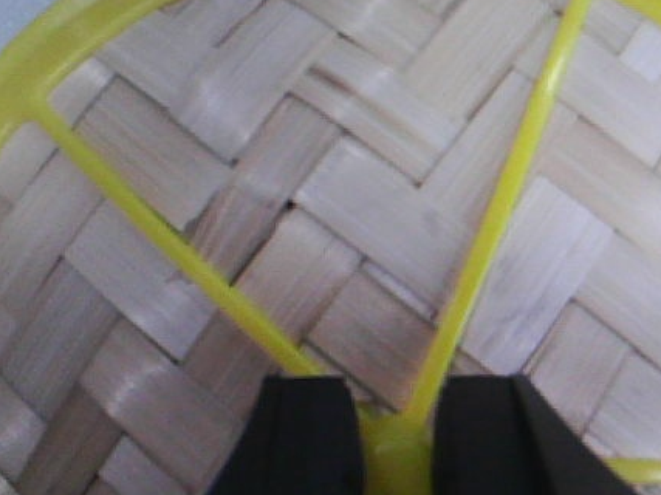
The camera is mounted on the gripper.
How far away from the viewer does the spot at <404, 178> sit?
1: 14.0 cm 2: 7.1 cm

1: 14.0 cm

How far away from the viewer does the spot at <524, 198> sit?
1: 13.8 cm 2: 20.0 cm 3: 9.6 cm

1: 13.8 cm

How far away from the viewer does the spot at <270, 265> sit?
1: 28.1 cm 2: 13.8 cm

2: 13.8 cm

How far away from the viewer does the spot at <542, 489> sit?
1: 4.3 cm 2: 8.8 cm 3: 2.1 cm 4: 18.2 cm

2: 8.8 cm

